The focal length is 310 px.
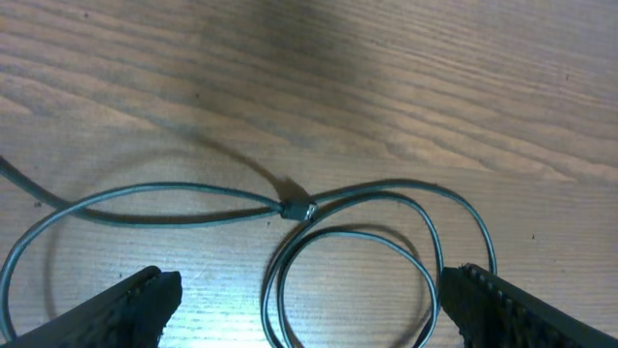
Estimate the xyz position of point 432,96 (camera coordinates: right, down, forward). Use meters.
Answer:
(0.102, -0.066, 0.265)

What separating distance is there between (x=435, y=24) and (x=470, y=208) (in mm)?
161

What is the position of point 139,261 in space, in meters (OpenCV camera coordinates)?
(-0.112, 0.057, 0.203)

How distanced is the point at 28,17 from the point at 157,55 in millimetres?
74

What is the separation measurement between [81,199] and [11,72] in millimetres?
86

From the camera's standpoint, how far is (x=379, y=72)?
25.2cm

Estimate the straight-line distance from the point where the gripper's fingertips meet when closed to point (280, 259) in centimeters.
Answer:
13.6

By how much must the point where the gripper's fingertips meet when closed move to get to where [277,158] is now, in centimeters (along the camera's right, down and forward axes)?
(-2.4, -4.6, 13.3)

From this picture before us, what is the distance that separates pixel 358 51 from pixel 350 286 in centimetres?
18.4

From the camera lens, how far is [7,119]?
186 millimetres

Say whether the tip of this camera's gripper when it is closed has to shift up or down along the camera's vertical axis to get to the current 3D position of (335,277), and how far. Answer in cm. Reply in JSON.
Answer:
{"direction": "down", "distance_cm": 4.5}

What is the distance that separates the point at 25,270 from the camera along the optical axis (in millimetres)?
187

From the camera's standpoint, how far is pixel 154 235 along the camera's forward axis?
0.206 metres

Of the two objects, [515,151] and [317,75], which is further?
[515,151]

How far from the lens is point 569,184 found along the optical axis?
30.3cm

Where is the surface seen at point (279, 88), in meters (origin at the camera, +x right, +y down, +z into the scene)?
(-0.023, -0.063, 0.230)

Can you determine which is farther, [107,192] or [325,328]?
[325,328]

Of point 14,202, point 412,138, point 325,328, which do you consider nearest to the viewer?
point 14,202

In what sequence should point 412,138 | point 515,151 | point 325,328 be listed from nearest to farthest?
point 325,328, point 412,138, point 515,151

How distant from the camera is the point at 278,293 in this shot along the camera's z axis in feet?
0.739

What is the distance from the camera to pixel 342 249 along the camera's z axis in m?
0.240

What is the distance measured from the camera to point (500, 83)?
284 millimetres

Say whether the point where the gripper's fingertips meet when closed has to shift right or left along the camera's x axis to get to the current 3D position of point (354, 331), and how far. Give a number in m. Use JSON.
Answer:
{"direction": "right", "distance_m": 0.035}

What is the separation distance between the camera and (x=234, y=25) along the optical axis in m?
0.223

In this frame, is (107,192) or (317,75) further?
(317,75)

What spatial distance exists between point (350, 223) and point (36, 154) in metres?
0.211

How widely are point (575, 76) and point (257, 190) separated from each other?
0.330 meters
